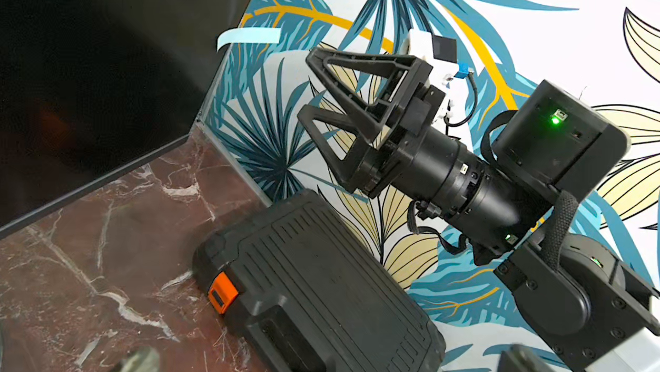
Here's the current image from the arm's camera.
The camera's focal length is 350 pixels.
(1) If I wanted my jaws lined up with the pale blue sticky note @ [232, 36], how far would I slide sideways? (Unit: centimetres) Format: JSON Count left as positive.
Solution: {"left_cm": 10}
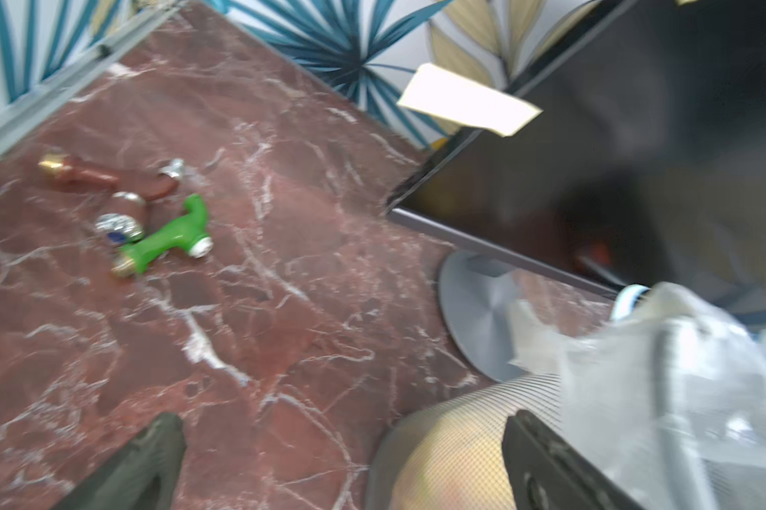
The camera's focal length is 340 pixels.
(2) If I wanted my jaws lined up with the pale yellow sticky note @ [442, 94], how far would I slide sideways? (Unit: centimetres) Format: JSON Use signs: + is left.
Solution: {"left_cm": -4}
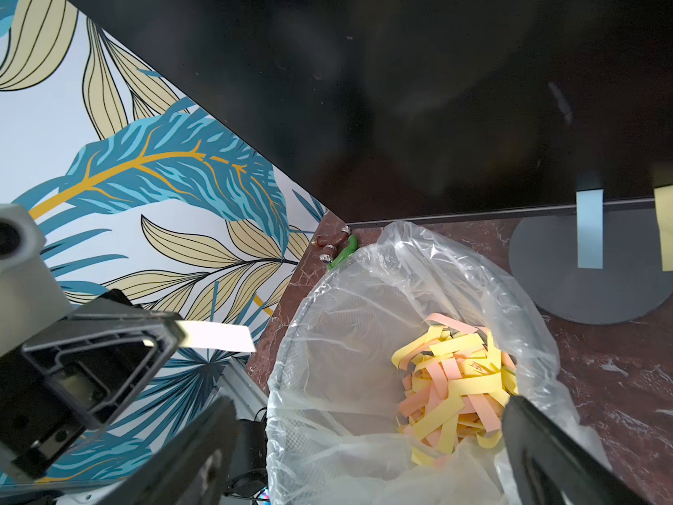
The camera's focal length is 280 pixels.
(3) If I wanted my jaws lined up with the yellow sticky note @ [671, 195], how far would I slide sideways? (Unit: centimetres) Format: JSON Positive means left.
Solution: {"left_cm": -25}
